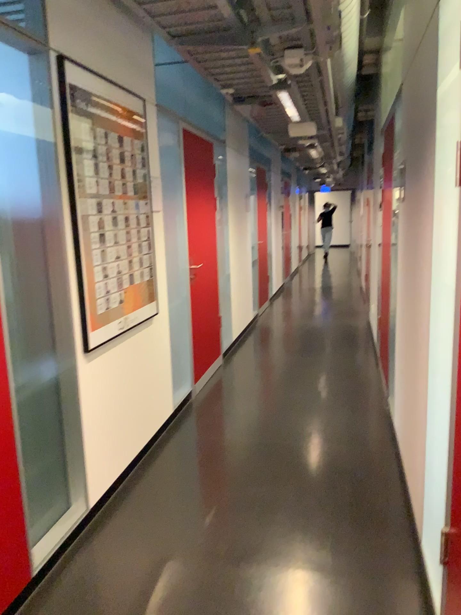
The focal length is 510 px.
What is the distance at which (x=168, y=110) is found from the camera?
3541 millimetres

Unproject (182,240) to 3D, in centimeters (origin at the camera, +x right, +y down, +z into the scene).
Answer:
(-35, -46, 384)

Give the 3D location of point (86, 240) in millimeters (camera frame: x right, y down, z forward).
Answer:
(-659, -278, 2342)

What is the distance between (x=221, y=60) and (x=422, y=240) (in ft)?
5.24

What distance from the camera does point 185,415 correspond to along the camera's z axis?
373cm

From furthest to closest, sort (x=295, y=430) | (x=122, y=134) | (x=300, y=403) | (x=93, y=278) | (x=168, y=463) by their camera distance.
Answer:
(x=300, y=403), (x=295, y=430), (x=168, y=463), (x=122, y=134), (x=93, y=278)

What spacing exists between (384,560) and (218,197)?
3.50m

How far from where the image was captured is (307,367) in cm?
478

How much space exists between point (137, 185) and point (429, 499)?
2.12 meters

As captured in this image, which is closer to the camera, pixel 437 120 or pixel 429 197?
pixel 437 120

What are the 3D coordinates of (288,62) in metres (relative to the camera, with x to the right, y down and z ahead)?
(0.35, -1.42, 3.03)

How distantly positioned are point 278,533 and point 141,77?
2.55 metres

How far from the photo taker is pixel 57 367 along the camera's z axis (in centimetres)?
230

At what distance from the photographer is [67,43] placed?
222 centimetres

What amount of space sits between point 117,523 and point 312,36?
2.67m

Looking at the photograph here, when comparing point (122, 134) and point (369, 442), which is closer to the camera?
point (122, 134)

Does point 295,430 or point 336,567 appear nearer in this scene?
point 336,567

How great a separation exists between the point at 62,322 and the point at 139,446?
44.1 inches

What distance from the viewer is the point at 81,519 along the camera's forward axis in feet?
7.87

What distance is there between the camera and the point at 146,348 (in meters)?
3.12

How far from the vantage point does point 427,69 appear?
1.81m

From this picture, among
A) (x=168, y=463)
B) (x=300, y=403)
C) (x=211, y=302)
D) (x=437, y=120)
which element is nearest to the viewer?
(x=437, y=120)

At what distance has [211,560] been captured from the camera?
216 cm
